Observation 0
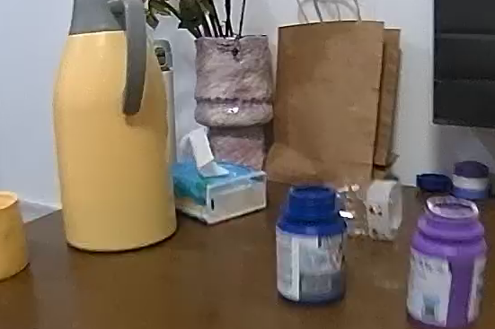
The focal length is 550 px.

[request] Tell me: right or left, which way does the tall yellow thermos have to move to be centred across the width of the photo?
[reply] Right
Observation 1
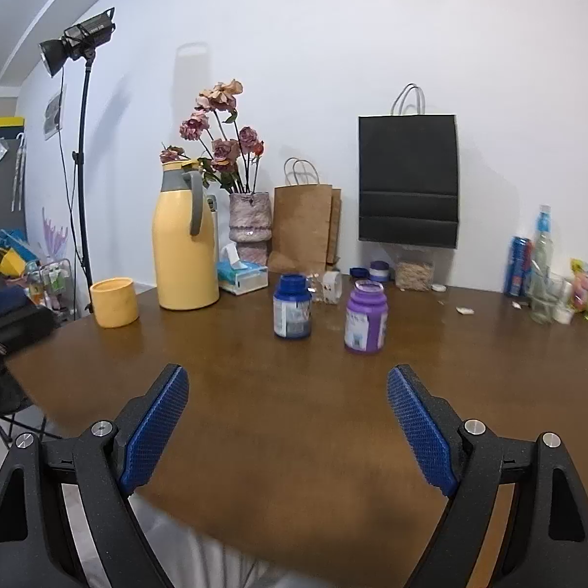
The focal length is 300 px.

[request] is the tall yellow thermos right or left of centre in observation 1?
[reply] Left
